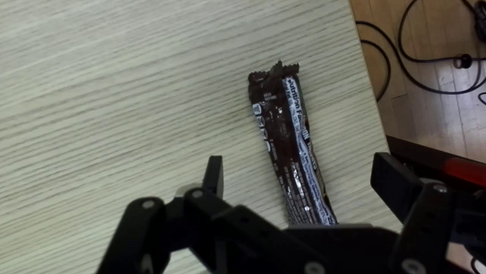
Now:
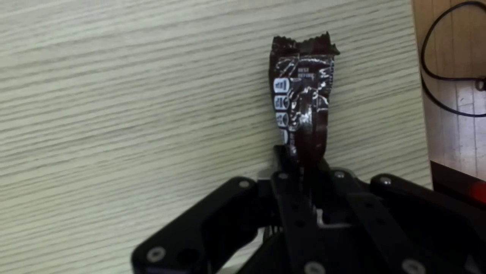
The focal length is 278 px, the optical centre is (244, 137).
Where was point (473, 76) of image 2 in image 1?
[450, 55]
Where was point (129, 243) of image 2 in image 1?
hidden
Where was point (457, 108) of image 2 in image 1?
[439, 87]
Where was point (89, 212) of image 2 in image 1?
[102, 229]
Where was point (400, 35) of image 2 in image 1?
[347, 46]
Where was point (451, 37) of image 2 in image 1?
[424, 21]
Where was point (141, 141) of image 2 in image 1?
[139, 162]
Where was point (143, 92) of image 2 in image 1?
[136, 121]
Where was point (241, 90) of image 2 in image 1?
[219, 109]
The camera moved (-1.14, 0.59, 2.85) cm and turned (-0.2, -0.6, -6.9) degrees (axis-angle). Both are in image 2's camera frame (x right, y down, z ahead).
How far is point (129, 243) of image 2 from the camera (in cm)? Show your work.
Same point in image 1: hidden, so can't triangulate
Depth ≈ 18.0 cm
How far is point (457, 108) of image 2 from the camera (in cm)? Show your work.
Same point in image 1: (439, 87)
Lens distortion: small
Without the rotation = (439, 87) rotated by (0.2, 0.6, 6.9) degrees = (448, 110)
Disparity in x = 448 - 457 = -9 px, too small to triangulate
Depth ≈ 98.7 cm
